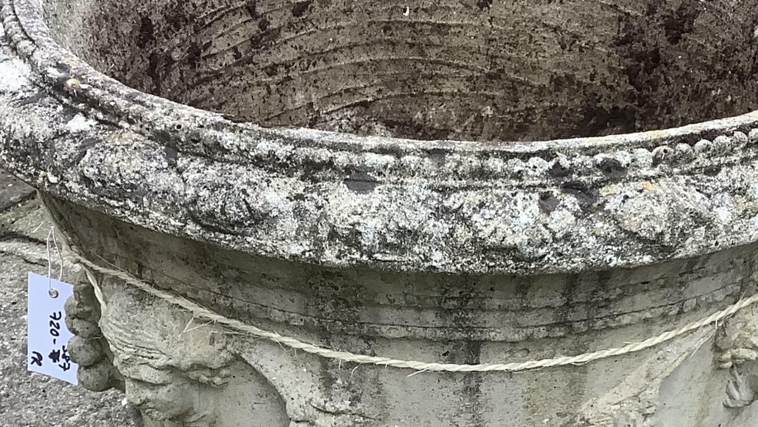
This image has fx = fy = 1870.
The rope tied around urn at <451, 368> or the white price tag at <48, 328>, which one's closer?
The rope tied around urn
The surface at <40, 66> or the surface at <481, 117>, which one's closer?
The surface at <40, 66>
please estimate depth for the surface at <147, 364>
Give it in cm. No need to be exact. Say it as you would aloud.
One hundred ten centimetres
